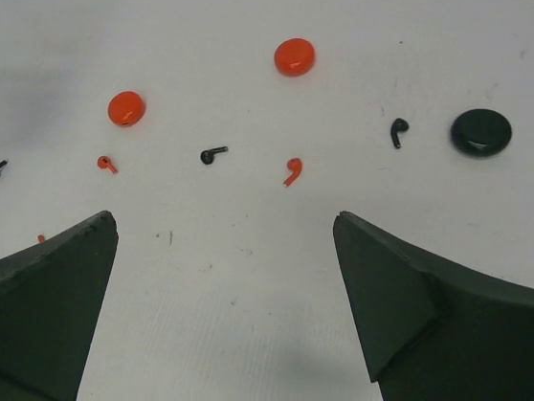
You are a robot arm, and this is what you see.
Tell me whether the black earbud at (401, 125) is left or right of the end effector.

right

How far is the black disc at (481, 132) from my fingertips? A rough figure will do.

0.31 m

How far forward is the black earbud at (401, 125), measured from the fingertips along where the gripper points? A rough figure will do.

0.20 m

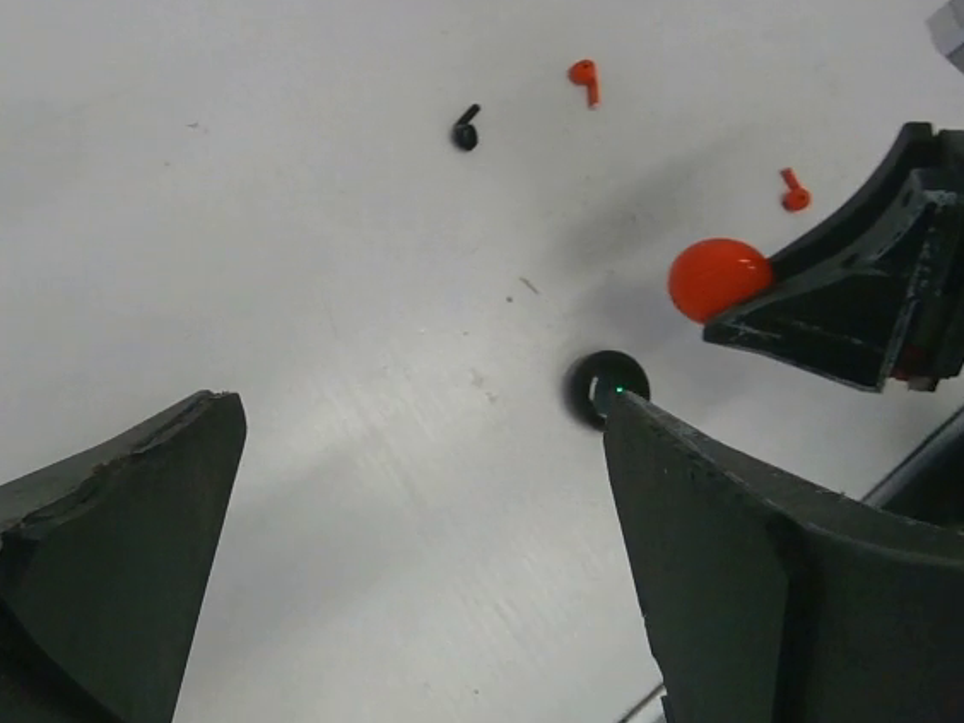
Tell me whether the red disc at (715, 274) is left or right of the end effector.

right

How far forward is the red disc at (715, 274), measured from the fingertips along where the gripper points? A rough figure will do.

0.15 m

